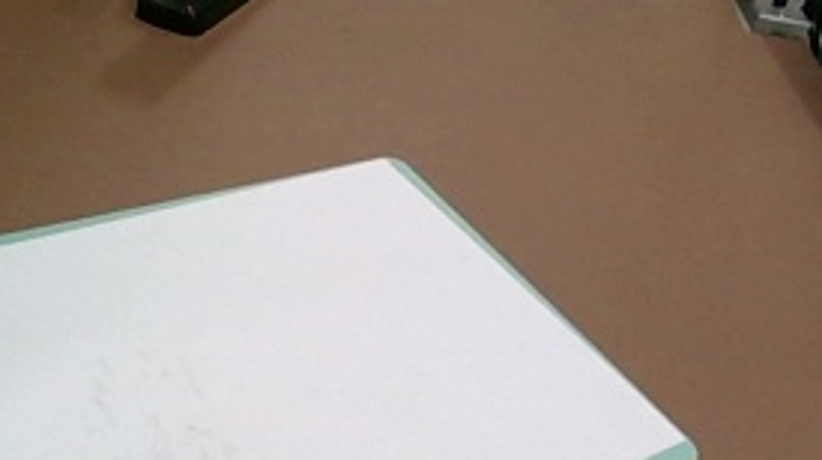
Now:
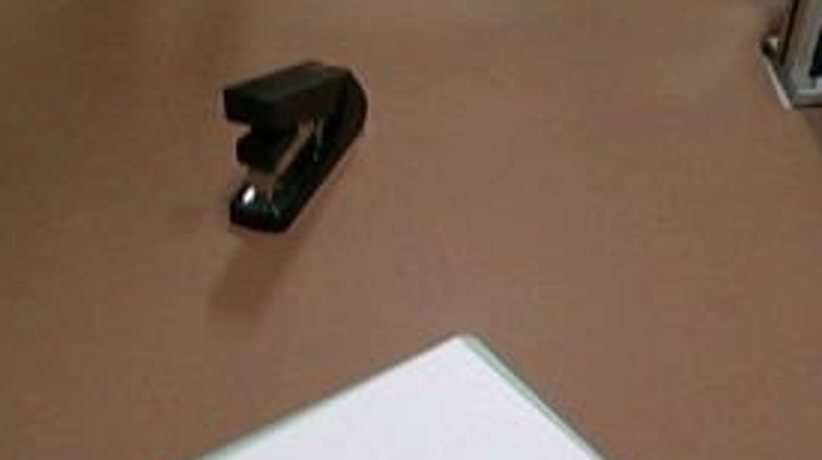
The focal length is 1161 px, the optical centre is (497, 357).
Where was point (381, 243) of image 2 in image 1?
[306, 63]
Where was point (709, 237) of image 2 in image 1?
[664, 119]
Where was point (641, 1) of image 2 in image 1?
out of view
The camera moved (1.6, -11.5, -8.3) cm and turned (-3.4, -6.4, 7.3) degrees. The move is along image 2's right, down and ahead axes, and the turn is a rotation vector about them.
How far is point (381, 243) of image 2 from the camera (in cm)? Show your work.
Match in image 1: (306, 63)
Lens distortion: small
Without the rotation = (306, 63) rotated by (3.4, 6.4, -7.3) degrees = (395, 12)
Parallax in y = 12 - 243 = -231 px
Pixels from centre = 12 - 357 = -345 px
Depth = (focal length · move down - pixels from centre · move ahead) / parallax = (1161 · (-11.5) - (-345) · (-8.3)) / (-231) = (-13351.5 - 2863.5) / (-231) = -16215 / (-231) = 70.2 cm
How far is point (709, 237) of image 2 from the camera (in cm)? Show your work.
Match in image 1: (664, 119)
Lens distortion: small
Without the rotation = (664, 119) rotated by (3.4, 6.4, -7.3) degrees = (765, 12)
Parallax in y = 12 - 237 = -225 px
Pixels from centre = 12 - 357 = -345 px
Depth = (focal length · move down - pixels from centre · move ahead) / parallax = (1161 · (-11.5) - (-345) · (-8.3)) / (-225) = (-13351.5 - 2863.5) / (-225) = -16215 / (-225) = 72.1 cm
